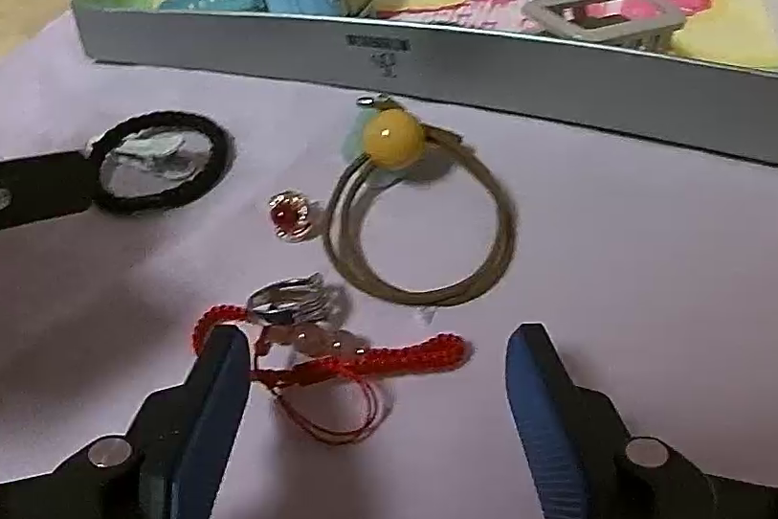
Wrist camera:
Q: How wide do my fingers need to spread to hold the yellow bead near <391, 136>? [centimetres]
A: 1.8 centimetres
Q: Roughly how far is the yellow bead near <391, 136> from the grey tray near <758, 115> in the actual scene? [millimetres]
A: 119 millimetres
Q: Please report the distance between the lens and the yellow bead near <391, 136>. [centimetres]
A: 17.0 centimetres
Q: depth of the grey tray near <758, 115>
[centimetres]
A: 15.8 centimetres
